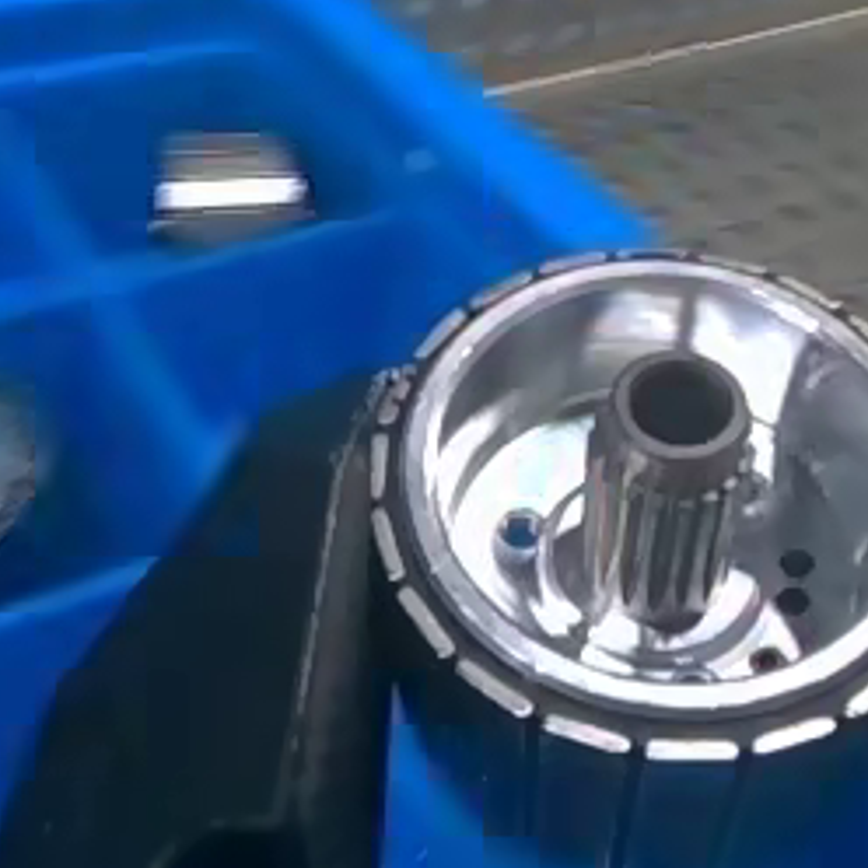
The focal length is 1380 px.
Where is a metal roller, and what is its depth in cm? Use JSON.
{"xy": [673, 519], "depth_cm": 7.8}
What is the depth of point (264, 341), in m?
0.214
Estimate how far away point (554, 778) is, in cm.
7.6
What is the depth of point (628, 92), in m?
0.361
